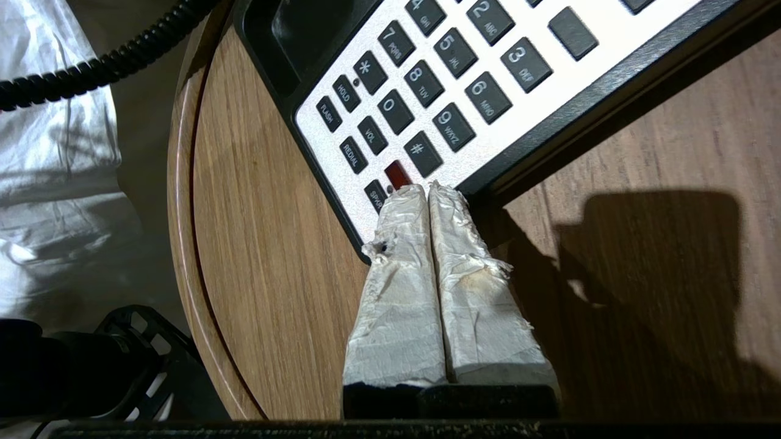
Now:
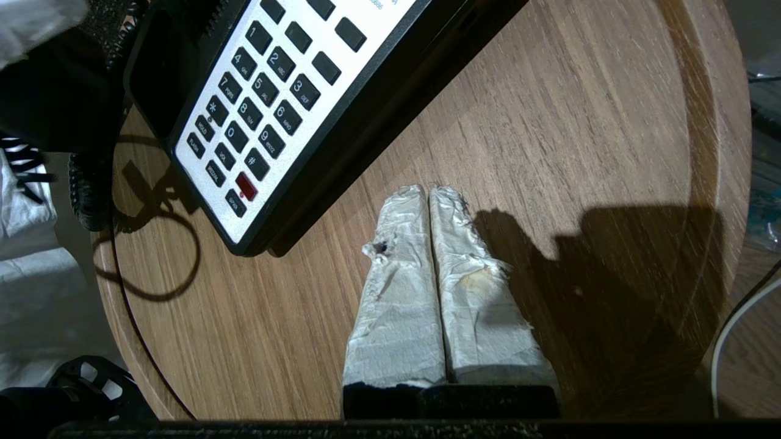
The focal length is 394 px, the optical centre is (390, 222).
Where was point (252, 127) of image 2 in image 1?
[425, 103]
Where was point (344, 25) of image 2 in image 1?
out of view
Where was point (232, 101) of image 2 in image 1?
[397, 62]
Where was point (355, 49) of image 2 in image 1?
[637, 9]
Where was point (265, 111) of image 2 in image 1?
[450, 84]
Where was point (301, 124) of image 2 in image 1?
[509, 111]
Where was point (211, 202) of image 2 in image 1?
[340, 190]
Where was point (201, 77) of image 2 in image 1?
[353, 22]
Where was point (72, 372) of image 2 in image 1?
[123, 320]
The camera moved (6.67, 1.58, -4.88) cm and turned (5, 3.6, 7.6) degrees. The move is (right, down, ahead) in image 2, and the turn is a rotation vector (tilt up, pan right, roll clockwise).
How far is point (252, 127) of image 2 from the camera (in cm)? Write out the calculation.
Match in image 1: (425, 103)
Lens distortion: small
Corrected for the turn = (425, 103) rotated by (-5, -3.6, -7.6) degrees = (386, 138)
Disparity in x = 386 - 252 = 134 px
Pixels from centre = 386 - 390 = -4 px
Depth = (focal length * move right - pixels from centre * move ahead) / disparity = (394 * 6.67 - (-4) * (-4.88)) / 134 = (2627.98 - 19.52) / 134 = 2608.46 / 134 = 19.5 cm
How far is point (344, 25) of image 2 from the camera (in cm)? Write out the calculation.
Match in image 1: out of view, so can't triangulate
Depth: about 16.3 cm
